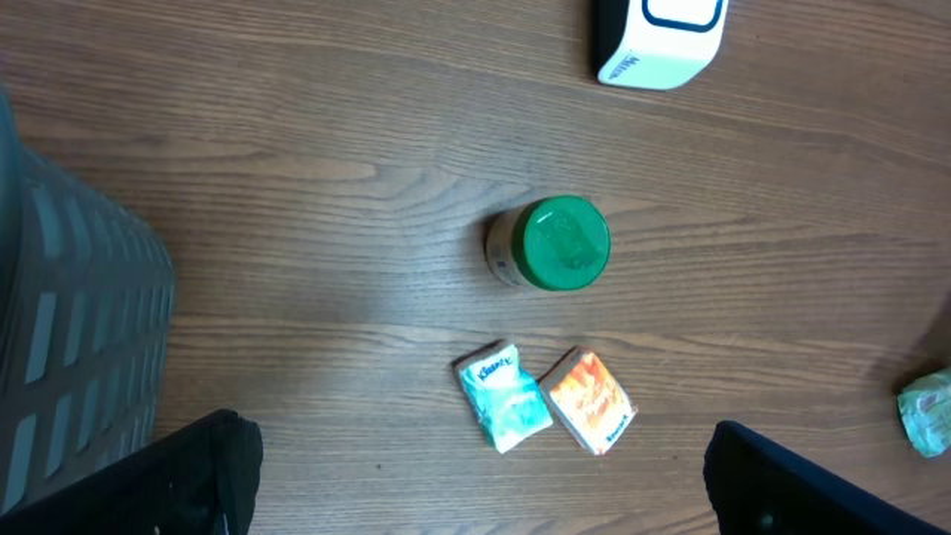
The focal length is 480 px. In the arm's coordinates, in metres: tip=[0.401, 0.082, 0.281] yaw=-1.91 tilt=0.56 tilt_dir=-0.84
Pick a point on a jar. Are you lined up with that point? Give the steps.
Jar: pixel (550, 237)
Where the gripper would land: (367, 320)
Error right in the picture ≈ 0.112 m
Error up in the picture ≈ 0.061 m
Picture right, in the arm's axes = (cos(yaw), sin(yaw)) = (cos(-1.91), sin(-1.91)) = (-0.333, -0.943)
Picture up, in the arm's axes = (-sin(yaw), cos(yaw)) = (0.943, -0.333)
Move = error right × picture right + error up × picture up = 0.112 × (-0.333, -0.943) + 0.061 × (0.943, -0.333) = (0.020, -0.126) m
New position = tip + move = (0.401, 0.082) + (0.020, -0.126) = (0.421, -0.044) m
Distance to move = √(0.020² + (-0.126)²) = 0.128 m
Lined up (within 0.02 m)? 0.128 ≥ 0.02, so no
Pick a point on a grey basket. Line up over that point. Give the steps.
Grey basket: pixel (86, 272)
Where the gripper would land: (367, 320)
Error right in the picture ≈ -0.111 m
Error up in the picture ≈ 0.033 m
Picture right, in the arm's axes = (cos(yaw), sin(yaw)) = (cos(-1.91), sin(-1.91)) = (-0.333, -0.943)
Picture up, in the arm's axes = (-sin(yaw), cos(yaw)) = (0.943, -0.333)
Move = error right × picture right + error up × picture up = -0.111 × (-0.333, -0.943) + 0.033 × (0.943, -0.333) = (0.068, 0.094) m
New position = tip + move = (0.401, 0.082) + (0.068, 0.094) = (0.469, 0.176) m
Distance to move = √(0.068² + 0.094²) = 0.116 m
Lined up already (within 0.02 m)? 0.116 ≥ 0.02, so no
